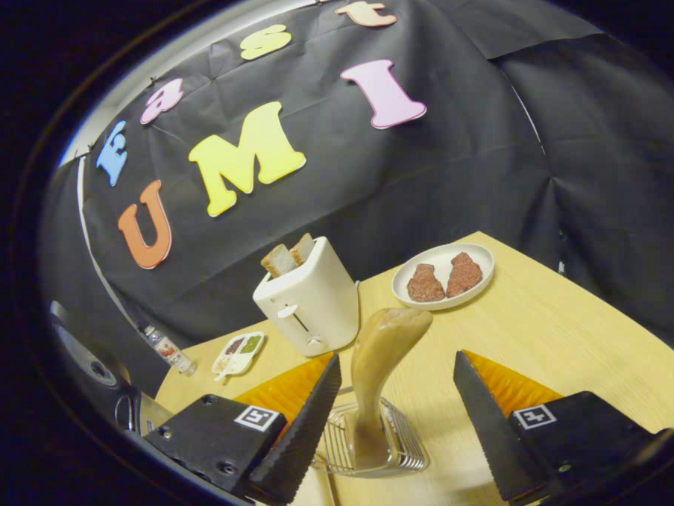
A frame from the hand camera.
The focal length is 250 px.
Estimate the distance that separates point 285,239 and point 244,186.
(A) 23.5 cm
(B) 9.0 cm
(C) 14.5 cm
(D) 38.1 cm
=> A
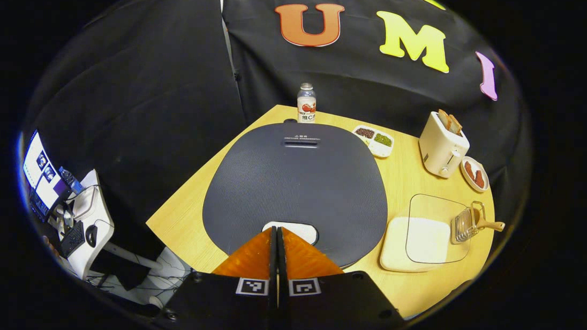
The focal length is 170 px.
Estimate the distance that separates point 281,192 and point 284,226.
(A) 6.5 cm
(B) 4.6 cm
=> B
